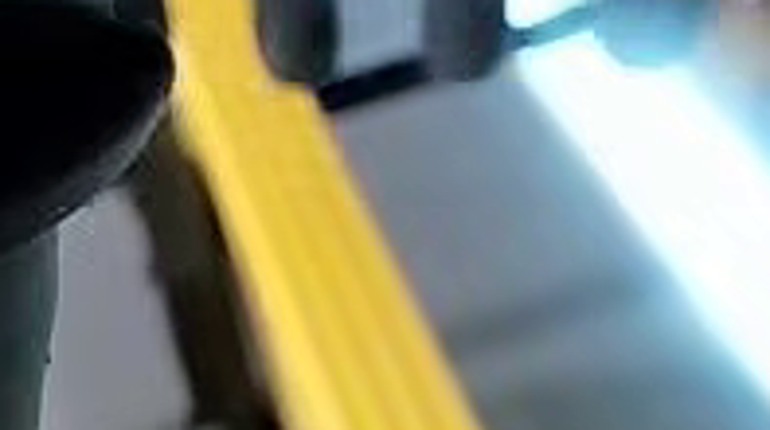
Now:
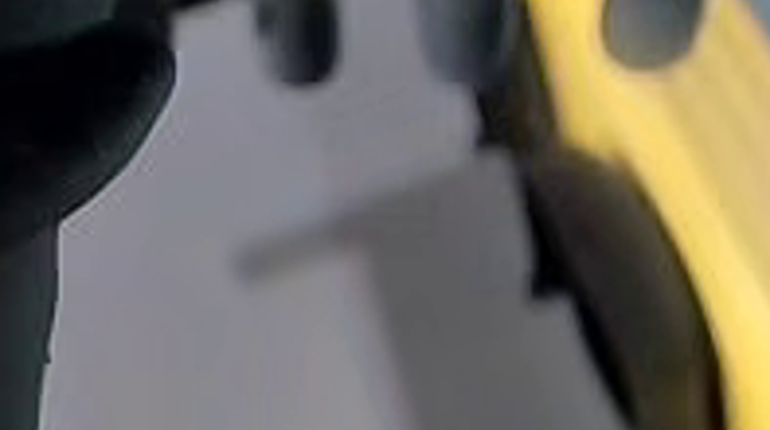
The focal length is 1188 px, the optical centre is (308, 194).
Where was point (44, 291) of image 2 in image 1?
on the gripper
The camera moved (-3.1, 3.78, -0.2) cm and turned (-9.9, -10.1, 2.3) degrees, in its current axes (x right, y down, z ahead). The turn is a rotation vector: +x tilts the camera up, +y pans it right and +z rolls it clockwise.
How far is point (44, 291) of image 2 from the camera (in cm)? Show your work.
Same point in image 1: it moves with the camera, so can't triangulate
Estimated depth ≈ 7.8 cm
